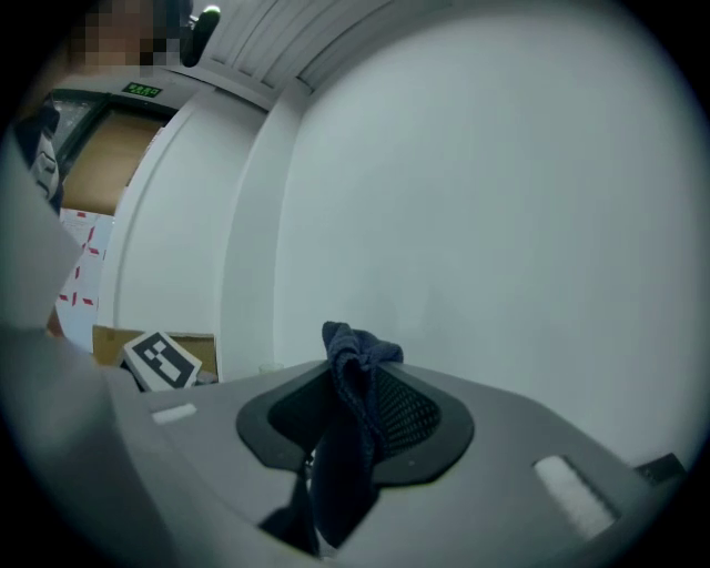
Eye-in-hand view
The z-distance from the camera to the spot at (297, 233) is 54.8 cm.
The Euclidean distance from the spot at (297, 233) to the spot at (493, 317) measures 57.2 cm.
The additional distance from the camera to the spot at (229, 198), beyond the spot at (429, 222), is 49.0 cm.
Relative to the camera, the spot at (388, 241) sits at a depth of 31.6 cm.
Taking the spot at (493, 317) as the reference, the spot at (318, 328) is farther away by 22.9 cm.
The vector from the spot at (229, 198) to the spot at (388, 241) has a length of 98.6 cm.
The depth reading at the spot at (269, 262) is 61.8 cm.
